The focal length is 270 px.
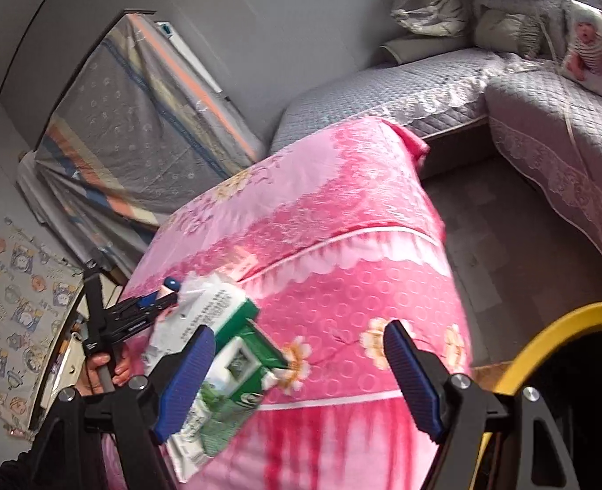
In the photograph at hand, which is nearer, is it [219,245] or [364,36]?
[219,245]

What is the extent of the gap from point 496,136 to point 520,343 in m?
0.74

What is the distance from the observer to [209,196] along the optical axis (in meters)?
0.70

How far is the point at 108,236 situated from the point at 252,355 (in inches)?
91.71

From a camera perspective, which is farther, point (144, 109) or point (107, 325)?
point (144, 109)

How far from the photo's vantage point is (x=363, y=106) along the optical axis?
0.95 metres

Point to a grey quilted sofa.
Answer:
(562, 142)

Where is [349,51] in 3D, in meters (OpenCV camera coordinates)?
(0.331, -1.317, 1.475)

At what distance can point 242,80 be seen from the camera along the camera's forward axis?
163.2cm

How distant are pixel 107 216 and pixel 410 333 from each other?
7.457ft

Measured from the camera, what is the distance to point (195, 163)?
4.956 ft

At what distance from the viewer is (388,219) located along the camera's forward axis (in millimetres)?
311

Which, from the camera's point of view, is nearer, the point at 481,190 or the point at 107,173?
the point at 481,190

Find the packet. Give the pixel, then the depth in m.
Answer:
(232, 345), 0.244 m

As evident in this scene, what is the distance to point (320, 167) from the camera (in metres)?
0.46

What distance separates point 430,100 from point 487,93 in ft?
0.77

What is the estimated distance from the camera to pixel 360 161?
1.356 feet

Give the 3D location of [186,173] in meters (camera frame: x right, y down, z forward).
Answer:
(-0.717, -0.453, 1.551)

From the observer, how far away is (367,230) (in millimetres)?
306
